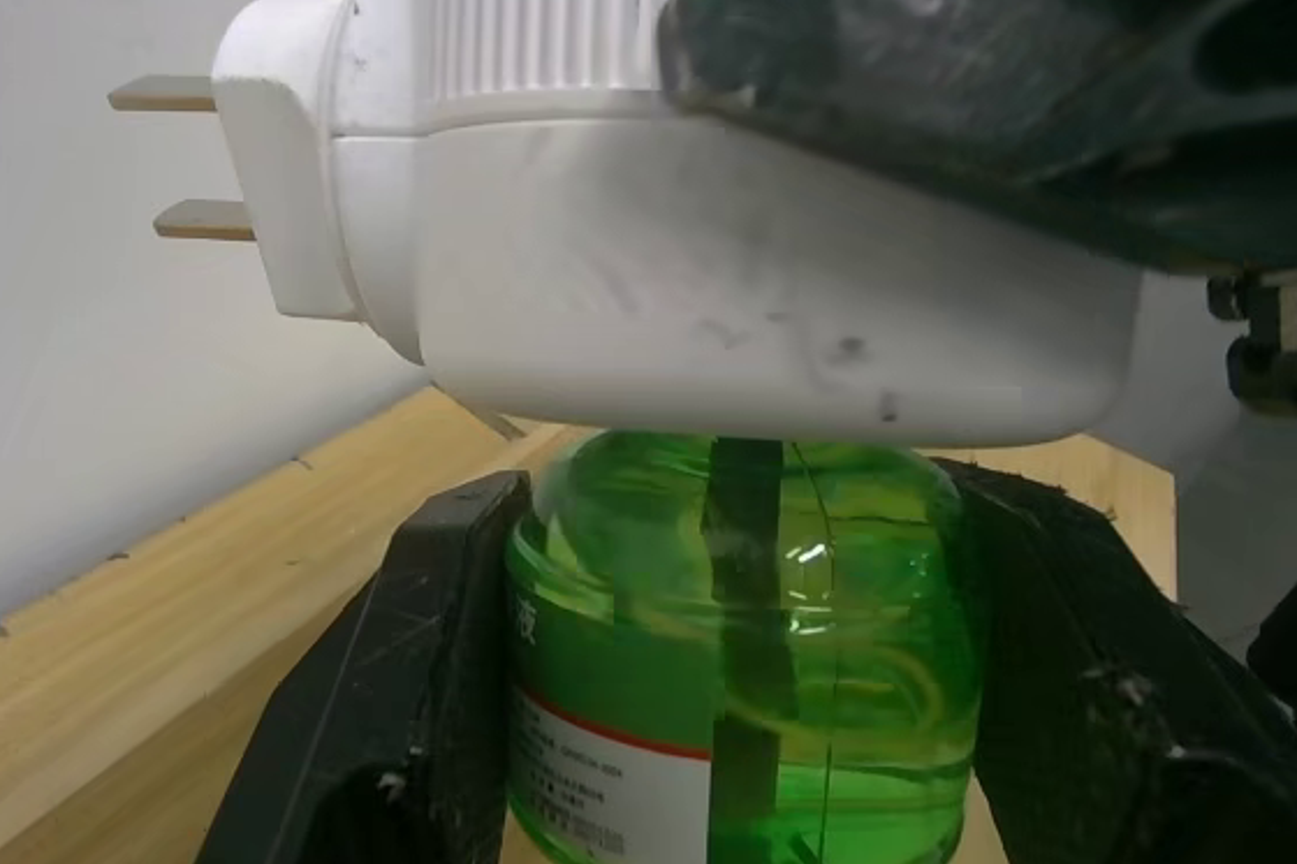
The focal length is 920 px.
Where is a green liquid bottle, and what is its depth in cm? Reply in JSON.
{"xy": [749, 670], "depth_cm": 6.6}
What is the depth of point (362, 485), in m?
0.300
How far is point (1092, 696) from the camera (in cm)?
6.1
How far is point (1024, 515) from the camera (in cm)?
7.7
